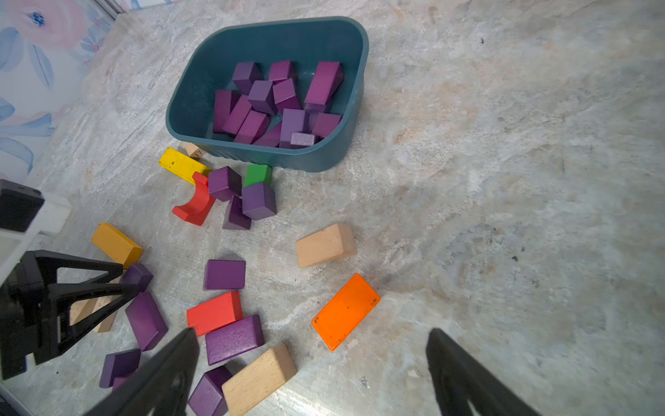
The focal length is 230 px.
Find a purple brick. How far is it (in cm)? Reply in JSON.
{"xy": [239, 337], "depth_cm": 25.4}
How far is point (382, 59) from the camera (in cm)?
32.2
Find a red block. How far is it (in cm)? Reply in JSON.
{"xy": [195, 210], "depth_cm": 31.9}
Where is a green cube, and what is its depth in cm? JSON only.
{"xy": [259, 172], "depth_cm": 30.5}
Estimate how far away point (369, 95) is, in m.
0.312
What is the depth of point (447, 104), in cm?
27.6
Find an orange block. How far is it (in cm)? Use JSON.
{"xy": [356, 298], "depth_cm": 22.0}
